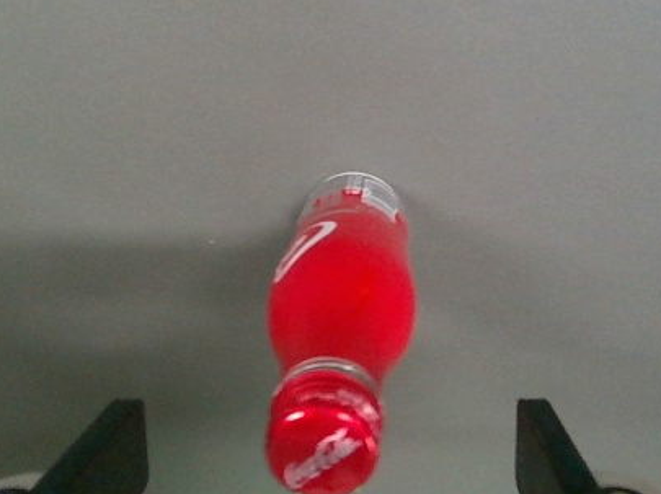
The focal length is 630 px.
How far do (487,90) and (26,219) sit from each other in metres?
0.242

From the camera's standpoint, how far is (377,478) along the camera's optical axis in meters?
0.374

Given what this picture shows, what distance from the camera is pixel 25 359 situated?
35.6cm

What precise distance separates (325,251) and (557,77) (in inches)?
6.69

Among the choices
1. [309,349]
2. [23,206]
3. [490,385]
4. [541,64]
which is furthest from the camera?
[490,385]

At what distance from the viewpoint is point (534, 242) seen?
324mm

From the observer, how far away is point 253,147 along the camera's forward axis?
313 millimetres

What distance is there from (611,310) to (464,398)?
9.4cm

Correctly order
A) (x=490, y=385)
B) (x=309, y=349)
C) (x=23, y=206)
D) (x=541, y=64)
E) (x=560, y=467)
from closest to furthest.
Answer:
(x=560, y=467) → (x=309, y=349) → (x=541, y=64) → (x=23, y=206) → (x=490, y=385)

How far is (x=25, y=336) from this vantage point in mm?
351

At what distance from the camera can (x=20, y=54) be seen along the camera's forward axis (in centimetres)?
30.2

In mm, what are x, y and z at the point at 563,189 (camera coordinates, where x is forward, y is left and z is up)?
(314, -119, 29)

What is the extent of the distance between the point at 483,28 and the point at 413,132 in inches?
2.36

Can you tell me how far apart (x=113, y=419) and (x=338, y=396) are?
0.155 feet

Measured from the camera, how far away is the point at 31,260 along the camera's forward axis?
0.337 metres

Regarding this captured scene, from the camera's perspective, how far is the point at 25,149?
1.041 feet

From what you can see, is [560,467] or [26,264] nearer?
[560,467]

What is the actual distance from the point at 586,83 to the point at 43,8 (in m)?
0.264

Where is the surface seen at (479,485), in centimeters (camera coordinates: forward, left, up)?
(37.3, -8.7, -13.9)

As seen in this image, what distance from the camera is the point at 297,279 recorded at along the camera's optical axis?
7.58 inches

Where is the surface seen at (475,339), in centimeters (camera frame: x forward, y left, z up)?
(34.3, -7.9, -5.0)

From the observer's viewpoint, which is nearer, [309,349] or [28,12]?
[309,349]

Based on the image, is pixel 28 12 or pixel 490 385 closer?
pixel 28 12
